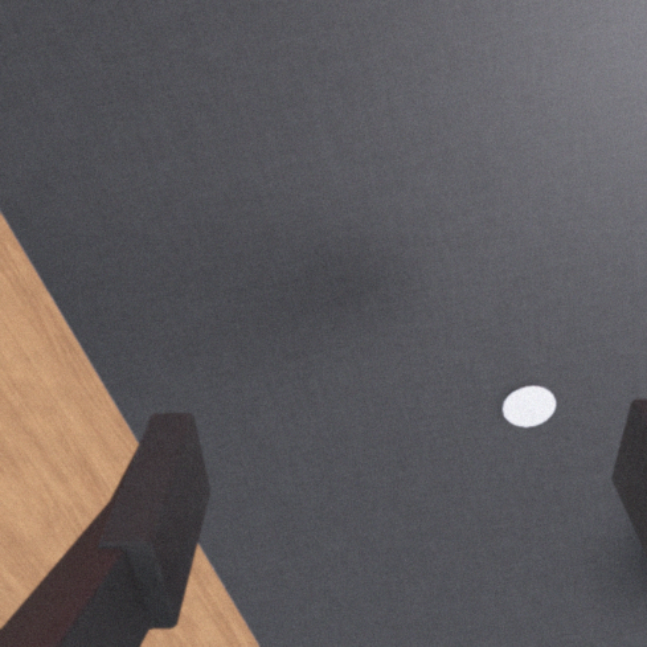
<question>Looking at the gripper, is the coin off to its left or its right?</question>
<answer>right</answer>
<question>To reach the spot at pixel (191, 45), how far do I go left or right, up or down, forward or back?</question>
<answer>left by 6.1 cm, then up by 7.5 cm, then forward by 9.0 cm</answer>
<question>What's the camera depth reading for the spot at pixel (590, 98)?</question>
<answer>19.1 cm</answer>
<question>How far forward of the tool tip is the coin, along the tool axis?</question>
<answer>8.4 cm</answer>
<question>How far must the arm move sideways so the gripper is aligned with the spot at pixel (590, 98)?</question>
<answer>right by 6.1 cm</answer>
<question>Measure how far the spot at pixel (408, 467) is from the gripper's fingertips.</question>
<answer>13.4 cm</answer>
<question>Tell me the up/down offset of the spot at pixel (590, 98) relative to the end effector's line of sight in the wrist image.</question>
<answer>up by 5.9 cm</answer>
